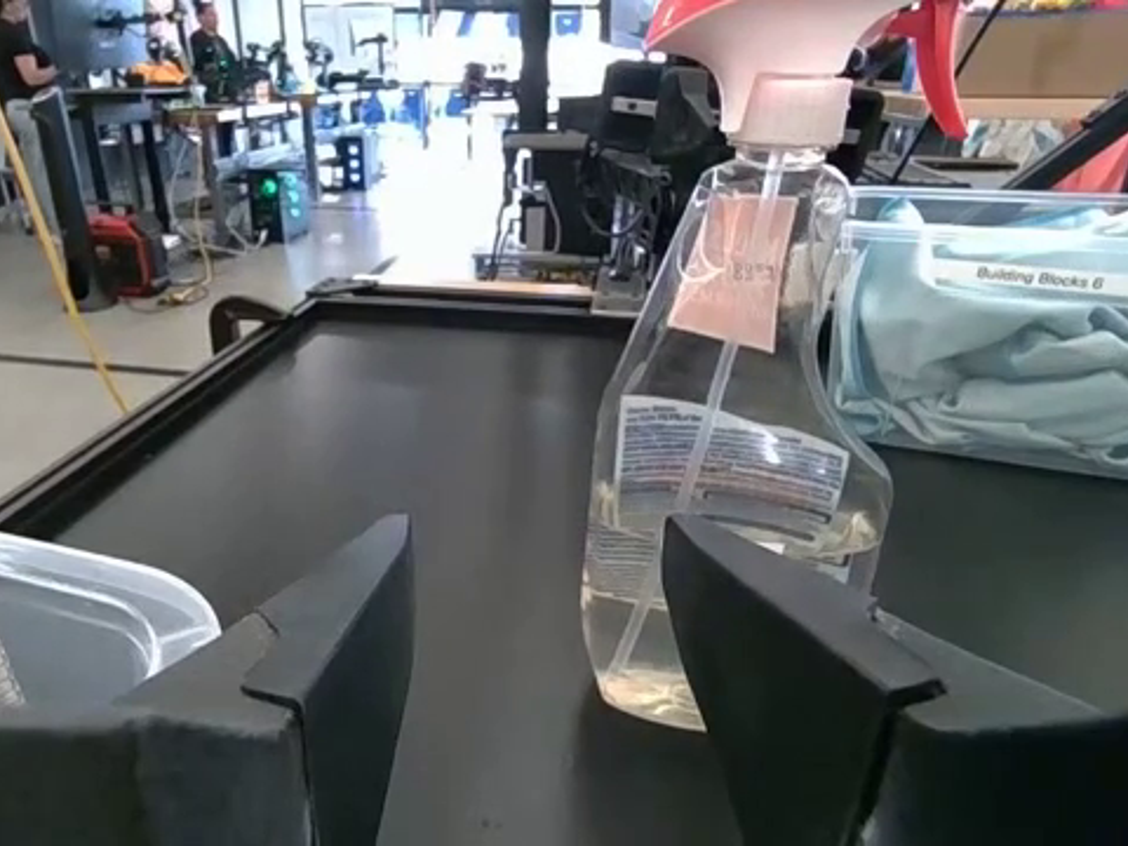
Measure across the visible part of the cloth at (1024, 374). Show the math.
Physical size ≈ 15.1 cm
Edge pixels: (1024, 222), (1024, 459)
Size in the image = 459 − 222 = 237 px
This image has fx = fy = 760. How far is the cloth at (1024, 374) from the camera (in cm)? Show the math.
Depth = focal length × physical size / size in the image = 760 × 15.1 / 237 = 48.4 cm
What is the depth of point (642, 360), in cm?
25.0
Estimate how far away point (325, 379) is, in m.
0.631
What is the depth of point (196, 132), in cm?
496.0
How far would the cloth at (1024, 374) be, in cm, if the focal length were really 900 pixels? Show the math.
Depth = focal length × physical size / size in the image = 900 × 15.1 / 237 = 57.3 cm
